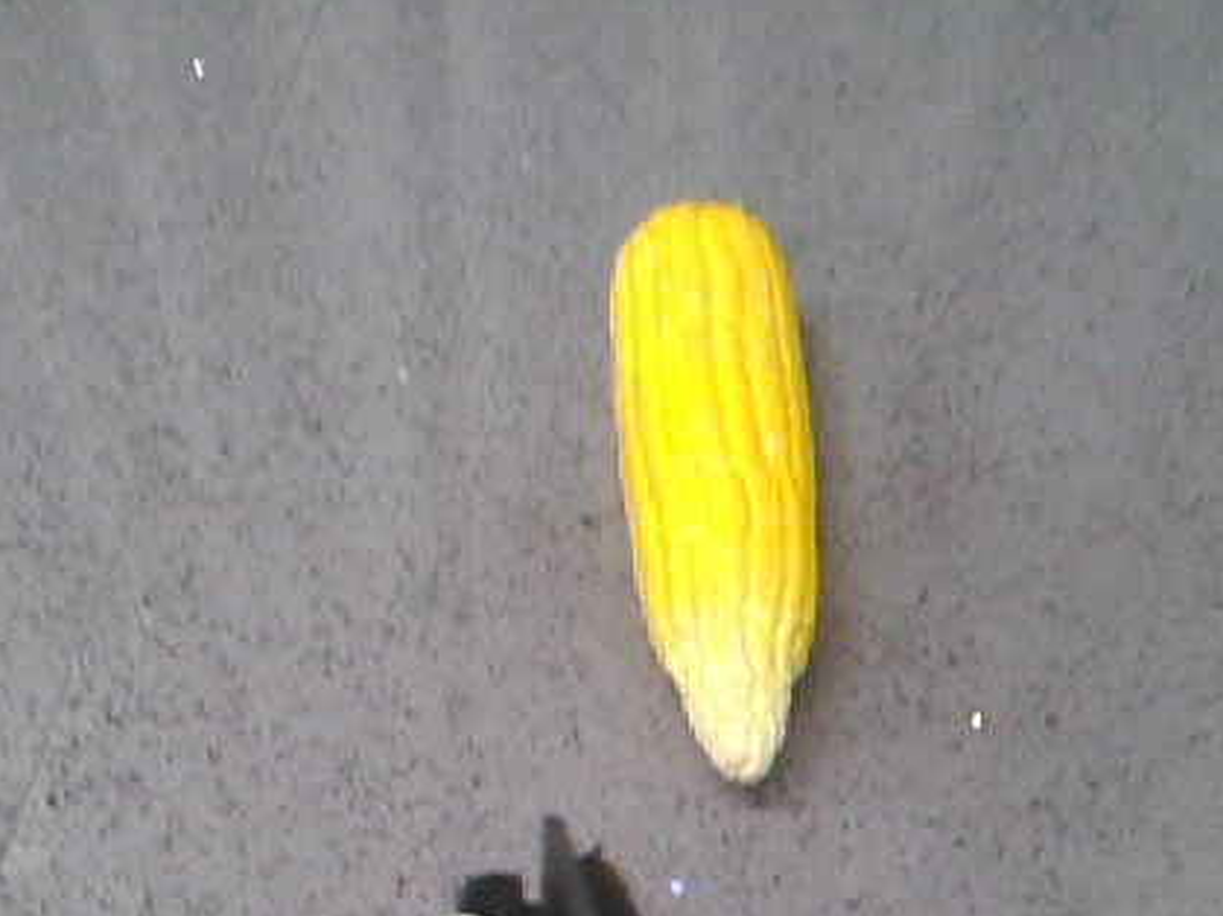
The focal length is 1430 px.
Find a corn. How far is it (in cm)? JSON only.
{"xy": [701, 310], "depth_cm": 37.3}
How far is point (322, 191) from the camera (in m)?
0.482
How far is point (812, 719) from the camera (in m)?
0.344
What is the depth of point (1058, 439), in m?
0.408
